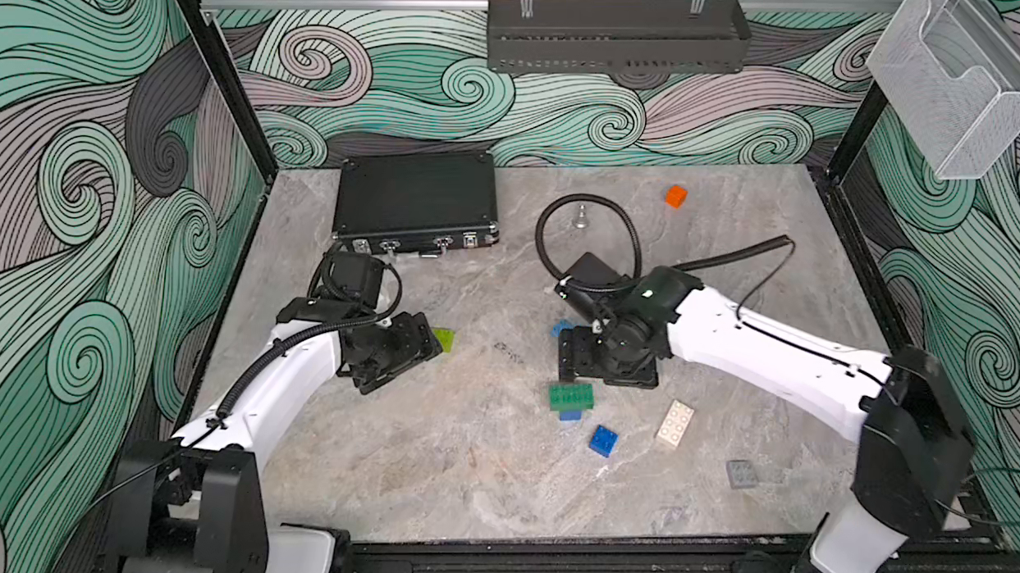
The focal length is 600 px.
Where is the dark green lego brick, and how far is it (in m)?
(562, 397), 0.866 m
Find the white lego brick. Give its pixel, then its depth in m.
(677, 417), 0.884 m
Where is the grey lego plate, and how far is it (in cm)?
(742, 473), 83.1 cm
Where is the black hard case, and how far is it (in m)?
(457, 204), 1.105 m
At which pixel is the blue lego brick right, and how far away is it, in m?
(602, 440), 0.861 m
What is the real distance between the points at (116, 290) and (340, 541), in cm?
47.2
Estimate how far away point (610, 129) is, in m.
1.218
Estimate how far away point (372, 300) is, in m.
0.724
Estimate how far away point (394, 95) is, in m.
1.151
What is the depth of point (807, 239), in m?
1.132
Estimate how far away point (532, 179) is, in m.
1.229
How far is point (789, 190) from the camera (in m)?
1.212
